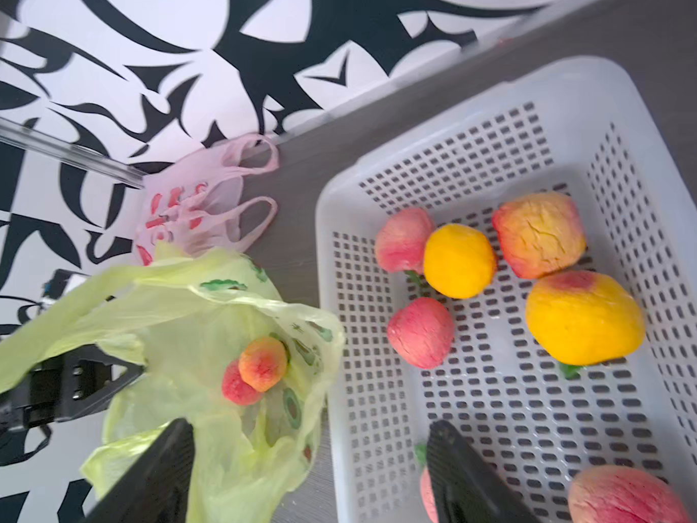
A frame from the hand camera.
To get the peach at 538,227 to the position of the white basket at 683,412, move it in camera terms 6.8 cm right, 11.4 cm down and 4.2 cm back.
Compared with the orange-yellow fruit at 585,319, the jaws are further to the left in the image.
